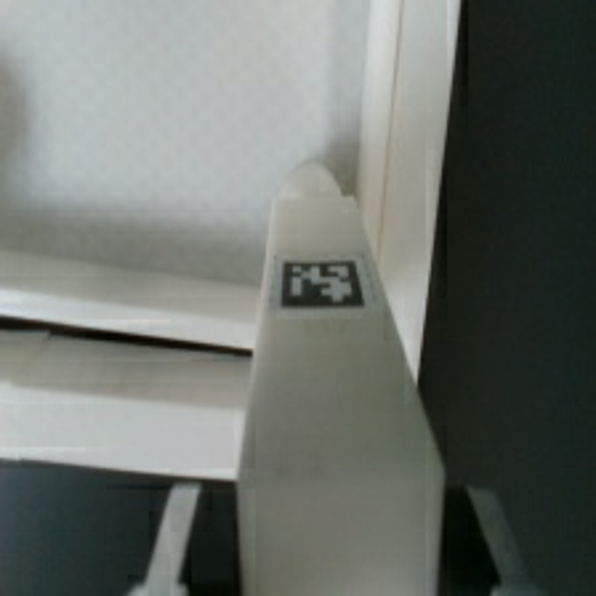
(1) What's the distance between the spot at pixel [203, 25] and the tabletop at [160, 160]?
1) 3.9 centimetres
2) 7.6 centimetres
Solution: 1
(2) What's the depth to the spot at pixel [184, 395]?
1) 35.8 centimetres
2) 10.8 centimetres
3) 19.7 centimetres
Solution: 3
(3) what is distance of the tabletop at [160, 160] to the camera
1) 9.3 centimetres
2) 4.5 centimetres
3) 19.0 centimetres
Solution: 3
(4) Now find how far the spot at pixel [246, 379] is from the spot at pixel [416, 187].
1) 6.5 centimetres
2) 9.5 centimetres
Solution: 2
(5) Is it the spot at pixel [182, 443] or the spot at pixel [416, 187] that's farther from the camera?
1) the spot at pixel [416, 187]
2) the spot at pixel [182, 443]
Solution: 2
(6) The spot at pixel [435, 296] or the spot at pixel [203, 25], farther from camera?
1) the spot at pixel [435, 296]
2) the spot at pixel [203, 25]
Solution: 1
